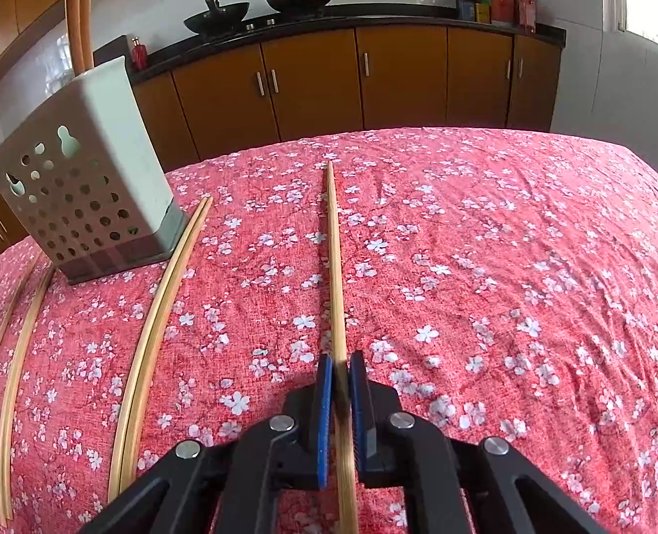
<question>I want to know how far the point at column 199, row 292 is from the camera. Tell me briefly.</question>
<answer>The depth is 171 millimeters.</answer>
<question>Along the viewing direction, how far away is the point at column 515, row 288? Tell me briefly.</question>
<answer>Roughly 145 millimeters from the viewpoint.</answer>
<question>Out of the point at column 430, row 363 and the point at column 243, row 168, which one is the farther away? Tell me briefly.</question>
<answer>The point at column 243, row 168 is further away.</answer>
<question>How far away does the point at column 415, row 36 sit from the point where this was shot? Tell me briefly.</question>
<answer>The depth is 981 millimeters.</answer>
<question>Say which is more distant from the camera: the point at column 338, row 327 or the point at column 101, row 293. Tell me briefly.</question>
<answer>That's the point at column 101, row 293.</answer>
